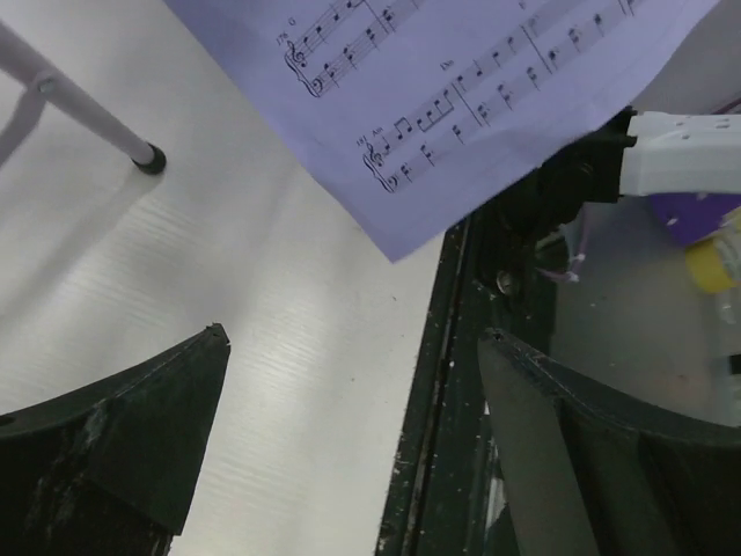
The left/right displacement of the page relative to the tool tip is 2.3 cm to the right.
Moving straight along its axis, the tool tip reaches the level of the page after 8.8 cm.
